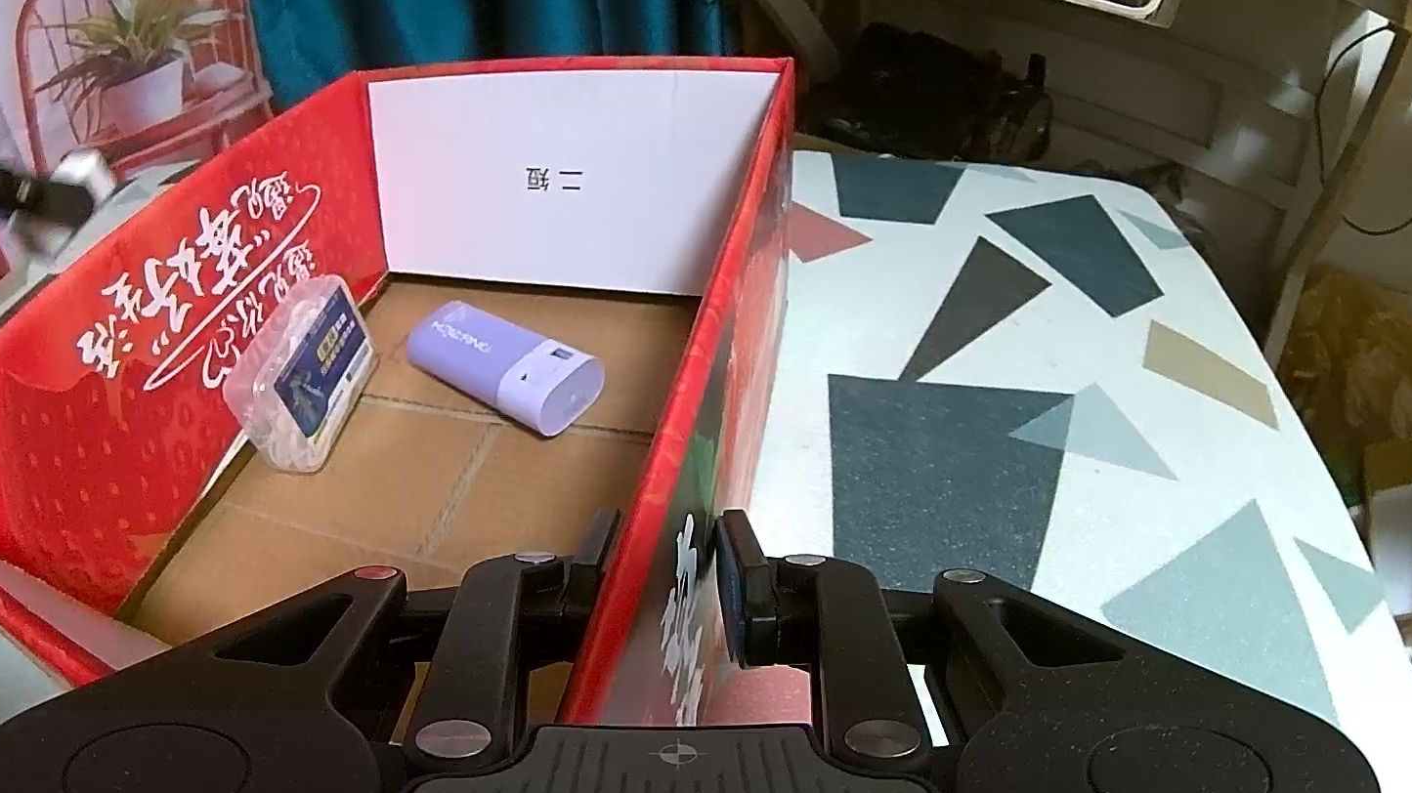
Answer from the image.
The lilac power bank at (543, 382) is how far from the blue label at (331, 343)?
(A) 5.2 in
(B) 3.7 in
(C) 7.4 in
(B) 3.7 in
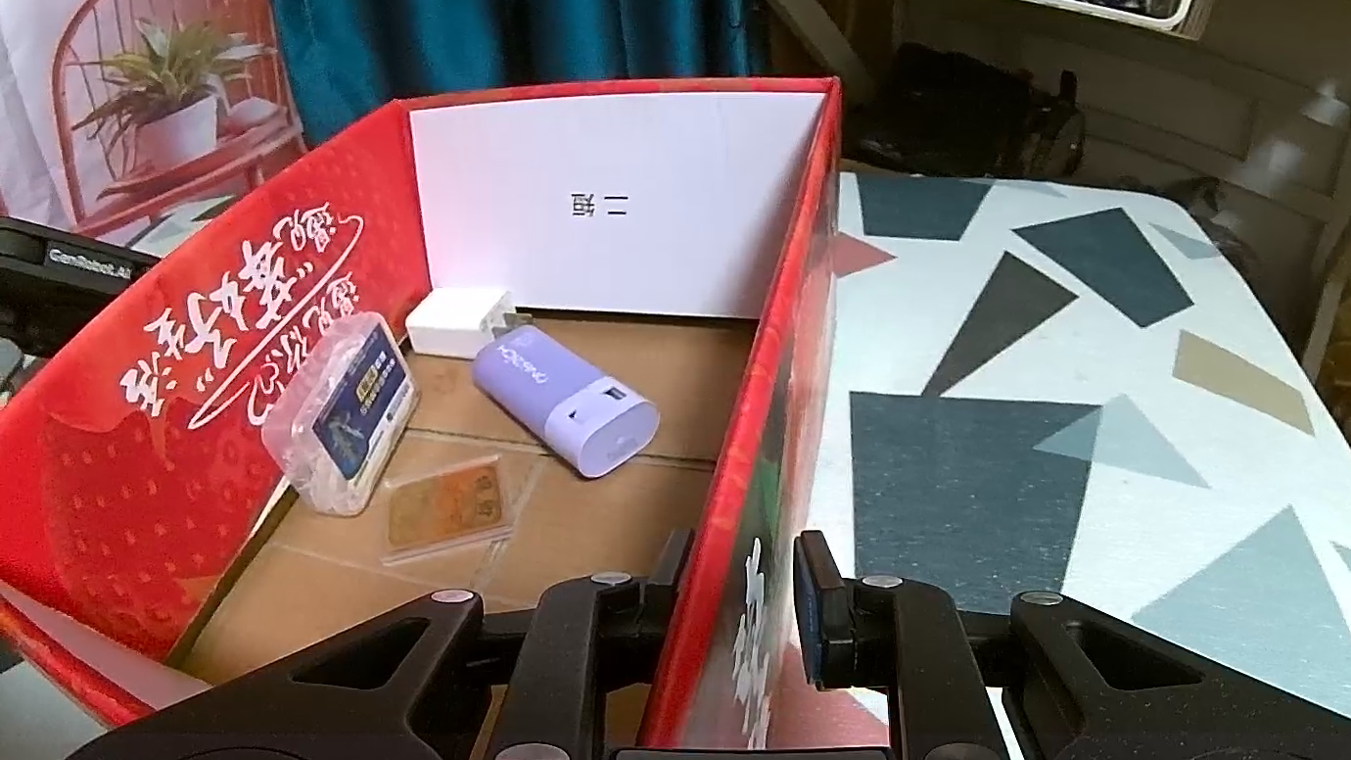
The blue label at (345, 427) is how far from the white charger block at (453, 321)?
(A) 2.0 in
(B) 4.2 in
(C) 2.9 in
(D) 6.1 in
(B) 4.2 in
